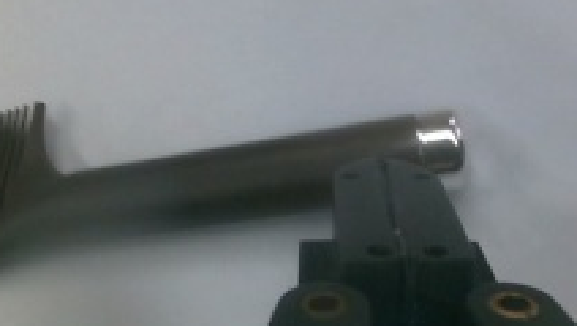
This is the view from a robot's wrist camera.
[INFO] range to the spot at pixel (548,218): 0.131 metres
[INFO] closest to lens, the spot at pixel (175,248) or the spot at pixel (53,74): the spot at pixel (175,248)
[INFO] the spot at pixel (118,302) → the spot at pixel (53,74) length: 0.077 metres
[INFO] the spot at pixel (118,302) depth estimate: 0.148 metres
